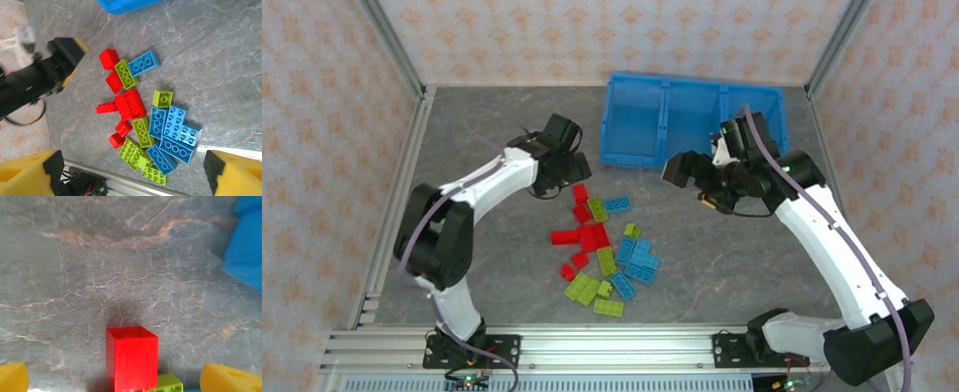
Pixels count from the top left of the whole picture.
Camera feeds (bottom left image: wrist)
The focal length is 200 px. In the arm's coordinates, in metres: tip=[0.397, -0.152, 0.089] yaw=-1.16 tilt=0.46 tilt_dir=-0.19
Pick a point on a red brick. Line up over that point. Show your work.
Red brick: pixel (132, 356)
Spot straight below the gripper: (90, 334)
Offset right in the image ≈ 0.024 m
Offset up in the image ≈ -0.009 m
Image right, in the arm's axes = (cos(yaw), sin(yaw)) = (cos(-1.16), sin(-1.16)) = (0.399, -0.917)
Image up, in the arm's axes = (-sin(yaw), cos(yaw)) = (0.917, 0.399)
Move = offset right * image right + offset up * image up = 0.024 * (0.399, -0.917) + (-0.009) * (0.917, 0.399) = (0.001, -0.026) m
New position = tip + move = (0.397, -0.152) + (0.001, -0.026) = (0.398, -0.178) m
Length of the move = sqrt(0.001^2 + (-0.026)^2) = 0.026 m
Lined up before moving (within 0.02 m)? 0.026 >= 0.02, so no
